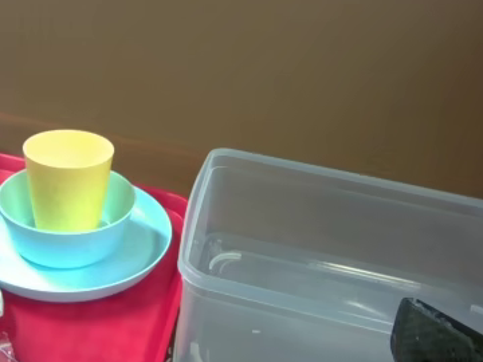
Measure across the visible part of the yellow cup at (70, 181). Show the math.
Actual size ≈ 6.3 cm
Edge pixels: (28, 181), (108, 181)
Size in pixels = 108 - 28 = 80 px
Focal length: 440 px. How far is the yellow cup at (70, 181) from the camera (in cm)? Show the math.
Distance from the camera = focal length · actual size / size in pixels = 440 · 6.3 / 80 = 34.6 cm
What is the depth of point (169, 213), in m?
0.463
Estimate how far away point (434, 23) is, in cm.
51.3
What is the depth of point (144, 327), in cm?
32.5
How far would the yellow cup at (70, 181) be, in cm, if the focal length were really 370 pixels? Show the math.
Distance from the camera = focal length · actual size / size in pixels = 370 · 6.3 / 80 = 29.1 cm
